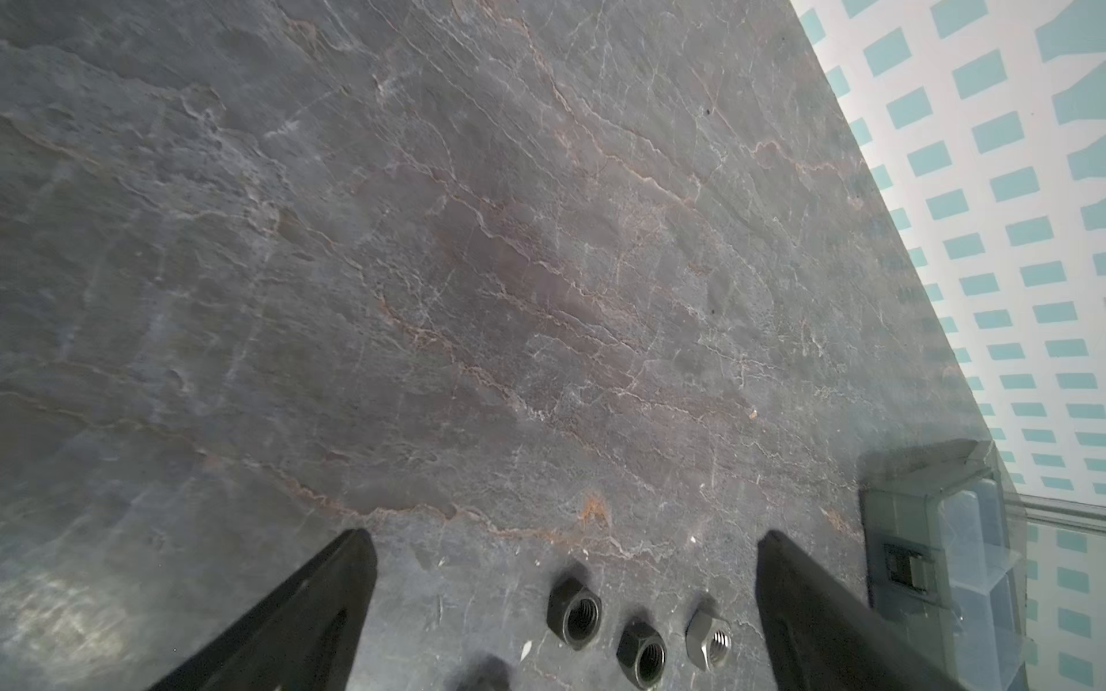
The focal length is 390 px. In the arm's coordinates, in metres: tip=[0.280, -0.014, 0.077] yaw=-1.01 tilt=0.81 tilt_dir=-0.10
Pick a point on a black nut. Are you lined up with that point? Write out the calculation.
Black nut: at (574, 617)
Going straight down, the gripper lands at: (459, 495)
Error right in the image ≈ 0.051 m
Error up in the image ≈ -0.054 m
Image right, in the arm's axes = (cos(yaw), sin(yaw)) = (cos(-1.01), sin(-1.01)) = (0.532, -0.847)
Image up, in the arm's axes = (-sin(yaw), cos(yaw)) = (0.847, 0.532)
Move = error right · image right + error up · image up = 0.051 · (0.532, -0.847) + (-0.054) · (0.847, 0.532) = (-0.019, -0.072) m
New position = tip + move = (0.280, -0.014) + (-0.019, -0.072) = (0.261, -0.086) m
Length of the move = √((-0.019)² + (-0.072)²) = 0.074 m
Lined up (within 0.02 m)? 0.074 ≥ 0.02, so no
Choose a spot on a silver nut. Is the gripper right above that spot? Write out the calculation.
Silver nut: at (708, 639)
Going straight down, the gripper lands at: (459, 495)
Error right in the image ≈ 0.133 m
Error up in the image ≈ -0.084 m
Image right, in the arm's axes = (cos(yaw), sin(yaw)) = (cos(-1.01), sin(-1.01)) = (0.532, -0.847)
Image up, in the arm's axes = (-sin(yaw), cos(yaw)) = (0.847, 0.532)
Move = error right · image right + error up · image up = 0.133 · (0.532, -0.847) + (-0.084) · (0.847, 0.532) = (0.000, -0.157) m
New position = tip + move = (0.280, -0.014) + (0.000, -0.157) = (0.280, -0.171) m
Length of the move = √(0.000² + (-0.157)²) = 0.157 m
Lined up (within 0.02 m)? 0.157 ≥ 0.02, so no
